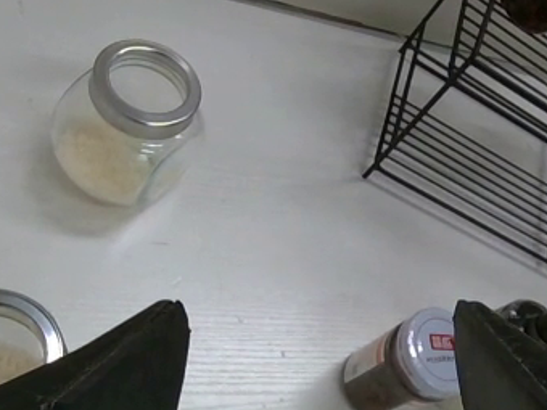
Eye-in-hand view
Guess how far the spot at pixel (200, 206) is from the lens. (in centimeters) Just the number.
51.0
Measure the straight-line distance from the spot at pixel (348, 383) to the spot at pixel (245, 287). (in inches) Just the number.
4.2
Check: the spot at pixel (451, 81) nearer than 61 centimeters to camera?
yes
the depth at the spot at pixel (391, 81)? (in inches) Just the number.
26.7
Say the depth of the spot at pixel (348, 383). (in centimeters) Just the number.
46.6
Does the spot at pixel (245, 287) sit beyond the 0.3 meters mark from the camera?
yes
